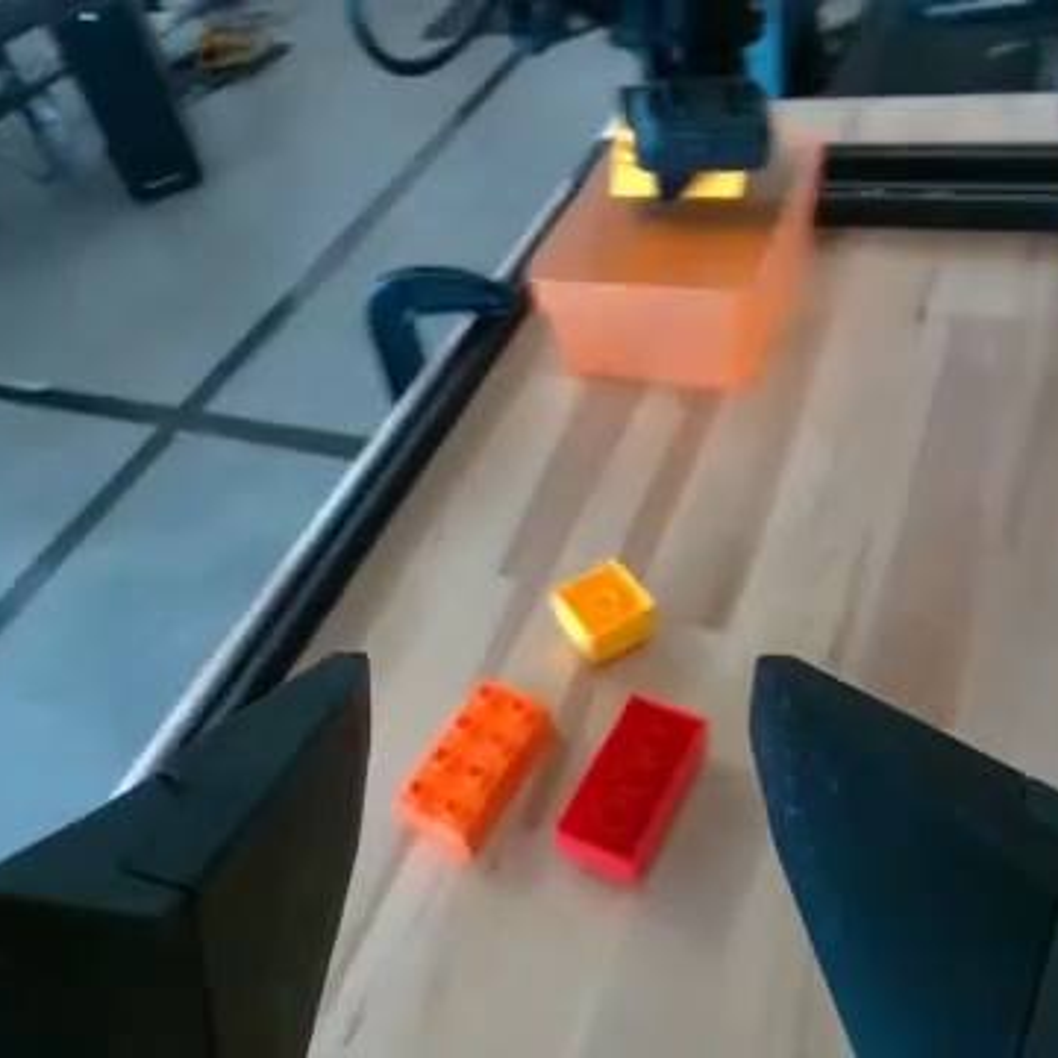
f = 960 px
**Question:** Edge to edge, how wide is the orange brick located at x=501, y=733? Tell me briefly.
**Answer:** That'd be about 3.5 centimetres.

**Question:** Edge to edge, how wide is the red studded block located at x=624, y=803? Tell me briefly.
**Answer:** That'd be about 3.3 centimetres.

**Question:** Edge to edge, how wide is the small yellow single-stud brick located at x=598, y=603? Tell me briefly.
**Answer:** That'd be about 3.9 centimetres.

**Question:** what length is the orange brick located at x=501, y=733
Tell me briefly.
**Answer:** I'd put the orange brick located at x=501, y=733 at 6.5 centimetres.

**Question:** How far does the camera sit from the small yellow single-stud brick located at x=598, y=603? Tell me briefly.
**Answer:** About 40.5 centimetres from the camera.

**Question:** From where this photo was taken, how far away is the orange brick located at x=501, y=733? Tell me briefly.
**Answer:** I'd say 36.8 centimetres.

